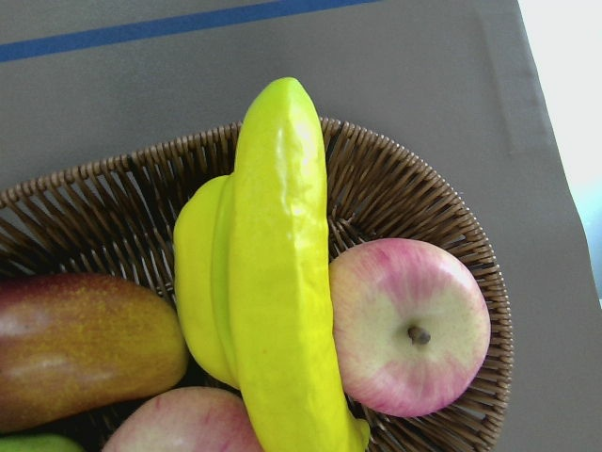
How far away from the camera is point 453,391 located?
0.611 ft

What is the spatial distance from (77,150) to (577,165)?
323 mm

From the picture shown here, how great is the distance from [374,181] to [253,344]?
0.125 metres

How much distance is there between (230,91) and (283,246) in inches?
5.64

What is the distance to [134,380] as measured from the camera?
0.188 metres

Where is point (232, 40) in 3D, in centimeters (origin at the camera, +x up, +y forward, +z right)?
(11.3, 26.6, -4.2)

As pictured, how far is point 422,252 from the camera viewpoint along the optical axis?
19.5 cm

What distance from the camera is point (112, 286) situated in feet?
0.648

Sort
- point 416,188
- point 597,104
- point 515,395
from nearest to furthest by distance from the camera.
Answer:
1. point 416,188
2. point 515,395
3. point 597,104

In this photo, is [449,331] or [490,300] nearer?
[449,331]

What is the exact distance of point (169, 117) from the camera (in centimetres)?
25.7

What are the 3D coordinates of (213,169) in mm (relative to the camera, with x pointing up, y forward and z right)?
(29, 228, -46)

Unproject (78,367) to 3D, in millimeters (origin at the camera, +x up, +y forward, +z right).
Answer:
(-59, 179, -92)

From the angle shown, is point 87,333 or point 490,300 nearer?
point 87,333

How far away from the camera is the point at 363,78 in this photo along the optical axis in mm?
278

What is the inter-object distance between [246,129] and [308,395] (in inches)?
4.03

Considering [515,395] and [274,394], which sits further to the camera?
[515,395]

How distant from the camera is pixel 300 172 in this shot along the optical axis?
0.162 meters

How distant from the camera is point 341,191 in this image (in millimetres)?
255

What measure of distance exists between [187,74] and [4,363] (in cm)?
17.7

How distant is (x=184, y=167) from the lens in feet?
0.722

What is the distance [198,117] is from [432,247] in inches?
6.08

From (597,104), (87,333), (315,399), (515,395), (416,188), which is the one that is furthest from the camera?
(597,104)
